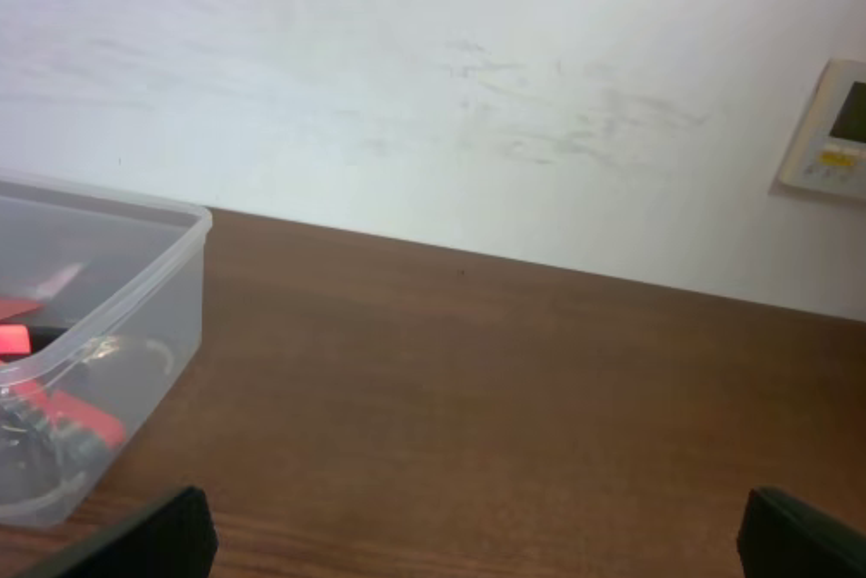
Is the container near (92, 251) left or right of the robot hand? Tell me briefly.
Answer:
From the hand's current position, the container near (92, 251) is to the left.
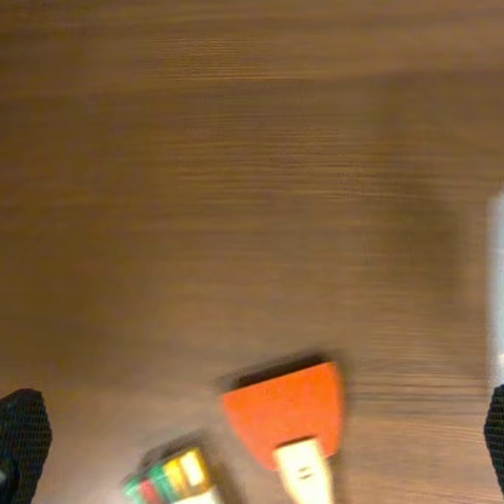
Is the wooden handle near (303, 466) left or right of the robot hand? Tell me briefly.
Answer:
From the hand's current position, the wooden handle near (303, 466) is to the right.
